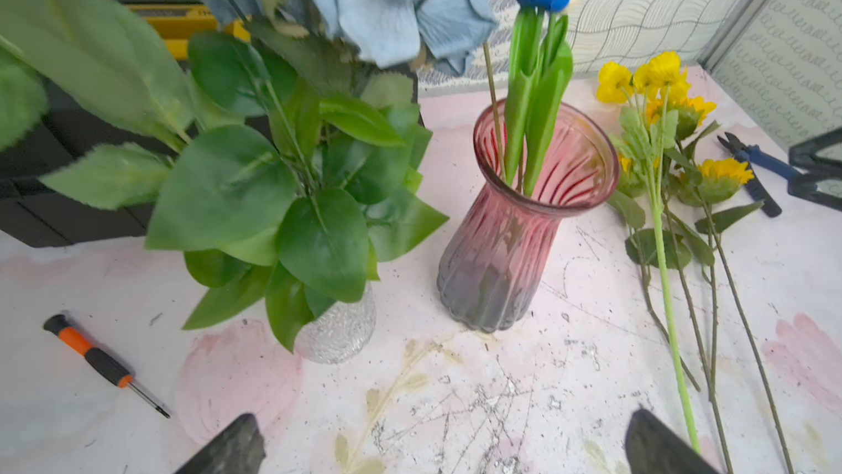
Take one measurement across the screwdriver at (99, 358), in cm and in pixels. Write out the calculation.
Actual size ≈ 14.2 cm
Edges: (49, 318), (170, 416)
Apparent size = sqrt((170 - 49)^2 + (416 - 318)^2) = 156 px
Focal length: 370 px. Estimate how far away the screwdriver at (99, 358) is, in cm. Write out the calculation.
Distance from the camera = focal length * actual size / apparent size = 370 * 14.2 / 156 = 33.7 cm
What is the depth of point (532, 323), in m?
0.411
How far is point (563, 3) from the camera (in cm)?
21.4
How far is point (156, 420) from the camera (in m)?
0.319
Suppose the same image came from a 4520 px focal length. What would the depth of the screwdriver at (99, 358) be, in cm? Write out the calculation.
Distance from the camera = focal length * actual size / apparent size = 4520 * 14.2 / 156 = 411.4 cm
